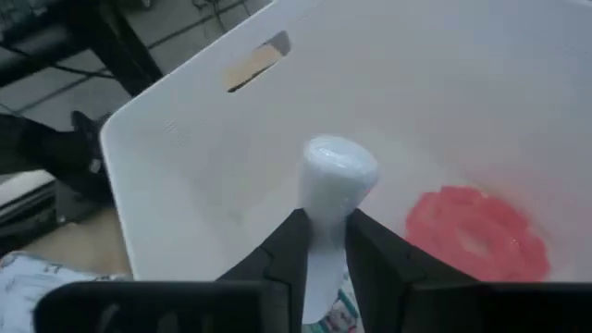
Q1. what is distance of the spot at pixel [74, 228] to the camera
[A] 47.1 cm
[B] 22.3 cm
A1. A

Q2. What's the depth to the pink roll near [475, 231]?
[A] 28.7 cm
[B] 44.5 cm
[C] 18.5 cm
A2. A

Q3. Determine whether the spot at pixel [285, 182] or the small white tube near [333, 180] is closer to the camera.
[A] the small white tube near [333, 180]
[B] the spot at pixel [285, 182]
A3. A

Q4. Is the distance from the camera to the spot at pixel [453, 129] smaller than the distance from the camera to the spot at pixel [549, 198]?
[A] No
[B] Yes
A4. A

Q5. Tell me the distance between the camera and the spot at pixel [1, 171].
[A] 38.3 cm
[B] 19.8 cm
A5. A

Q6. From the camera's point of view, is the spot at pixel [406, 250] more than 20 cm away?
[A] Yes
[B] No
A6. B

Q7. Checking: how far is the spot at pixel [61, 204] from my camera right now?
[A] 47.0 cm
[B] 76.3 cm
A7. A

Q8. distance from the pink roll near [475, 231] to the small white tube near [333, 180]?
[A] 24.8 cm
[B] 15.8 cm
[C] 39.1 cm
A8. A

